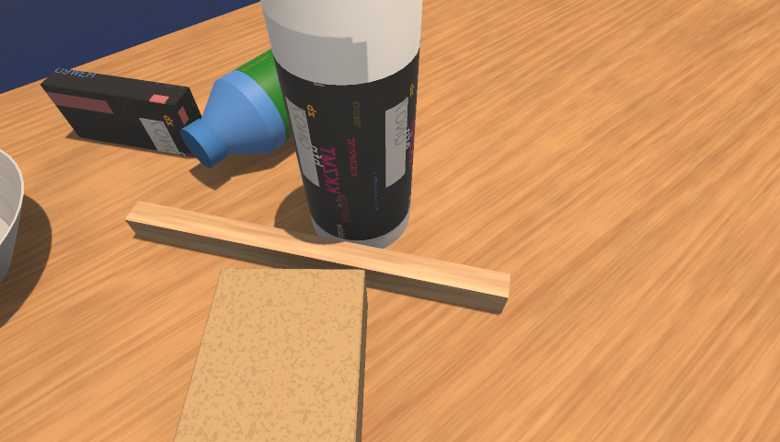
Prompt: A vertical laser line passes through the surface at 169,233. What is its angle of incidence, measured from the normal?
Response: 89°

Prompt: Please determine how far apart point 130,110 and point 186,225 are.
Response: 10.1 centimetres

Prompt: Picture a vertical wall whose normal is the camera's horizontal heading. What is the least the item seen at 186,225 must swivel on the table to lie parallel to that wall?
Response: 13°

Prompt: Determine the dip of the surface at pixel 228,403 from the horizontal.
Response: 0°

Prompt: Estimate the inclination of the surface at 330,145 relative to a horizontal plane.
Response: 90°

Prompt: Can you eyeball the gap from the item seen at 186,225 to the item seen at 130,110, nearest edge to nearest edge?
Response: 5.9 centimetres

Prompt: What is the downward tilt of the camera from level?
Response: 53°

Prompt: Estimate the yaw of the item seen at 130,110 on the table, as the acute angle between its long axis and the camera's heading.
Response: 78°

